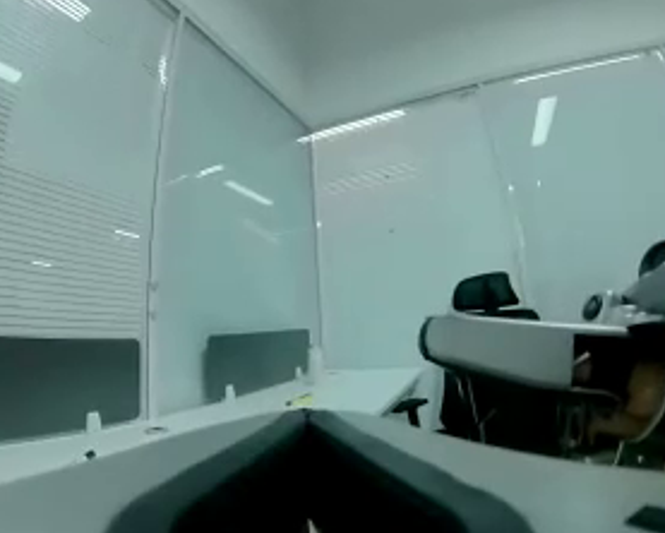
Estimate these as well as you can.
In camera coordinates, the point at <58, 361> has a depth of 0.739 m.
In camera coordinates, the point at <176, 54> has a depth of 1.250 m.
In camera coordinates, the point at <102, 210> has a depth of 0.931 m.
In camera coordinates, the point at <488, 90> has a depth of 1.932 m.
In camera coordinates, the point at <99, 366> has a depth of 0.844 m.
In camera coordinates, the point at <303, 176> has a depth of 2.189 m.
